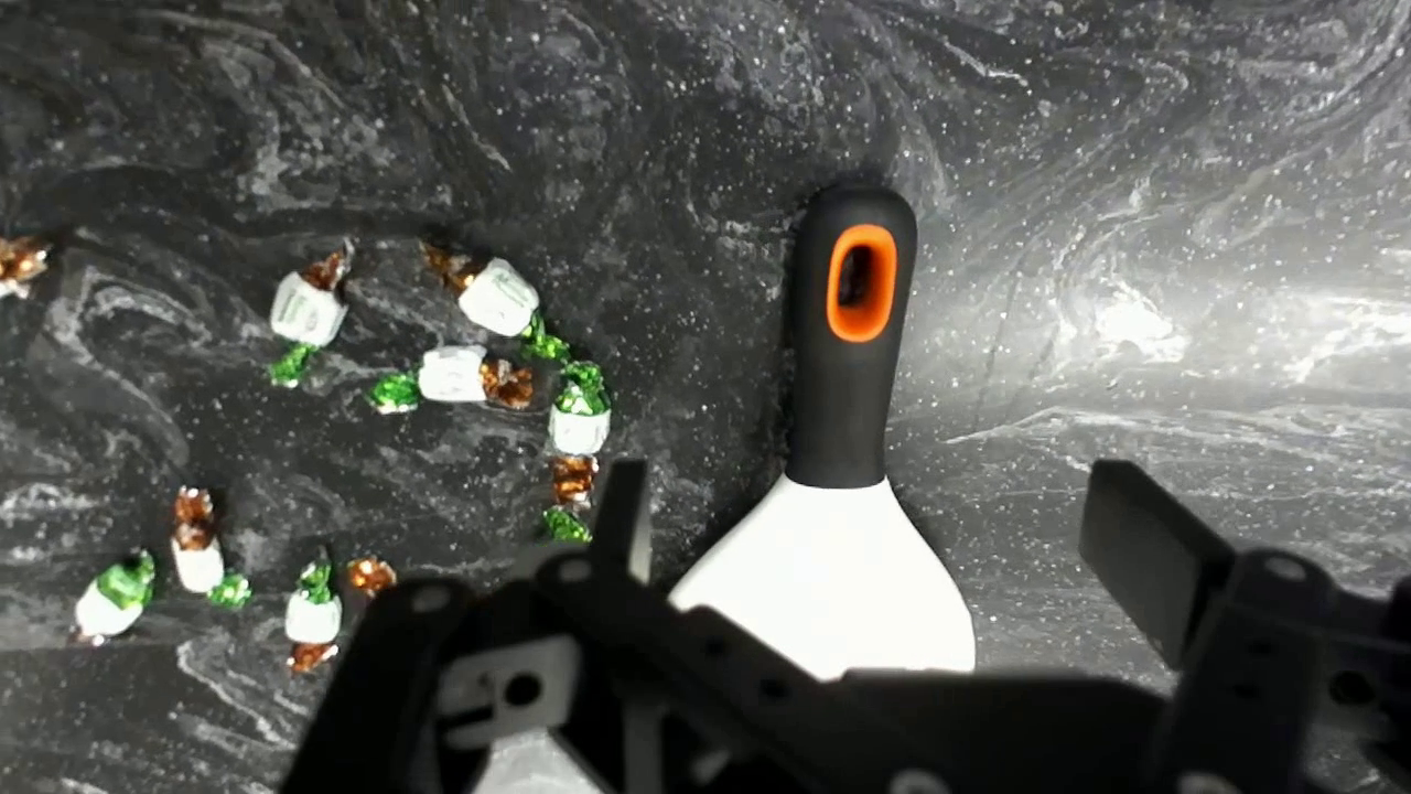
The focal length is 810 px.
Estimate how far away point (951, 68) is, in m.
0.245
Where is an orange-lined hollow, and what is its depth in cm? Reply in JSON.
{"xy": [860, 318], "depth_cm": 25.8}
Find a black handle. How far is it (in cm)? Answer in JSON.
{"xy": [854, 246], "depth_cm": 25.1}
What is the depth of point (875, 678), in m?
0.095
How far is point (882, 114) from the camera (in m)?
0.251
